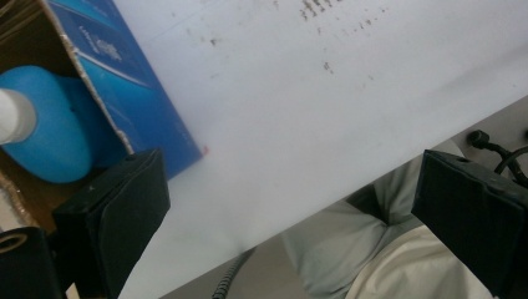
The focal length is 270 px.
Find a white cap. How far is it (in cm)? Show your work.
Location: (14, 115)
Opposite edges: (18, 92), (18, 141)
Span in the image = 141 - 92 = 49 px
Actual span: about 2.9 cm
Depth = focal length * actual span / span in the image = 270 * 2.9 / 49 = 16.0 cm
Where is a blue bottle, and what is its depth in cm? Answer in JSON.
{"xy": [52, 127], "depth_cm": 17.6}
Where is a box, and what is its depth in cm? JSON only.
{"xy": [133, 94], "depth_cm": 24.0}
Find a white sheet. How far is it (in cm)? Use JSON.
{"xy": [324, 99], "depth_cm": 34.5}
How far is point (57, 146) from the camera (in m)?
0.180
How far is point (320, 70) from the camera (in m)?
0.341
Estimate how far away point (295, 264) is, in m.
0.531
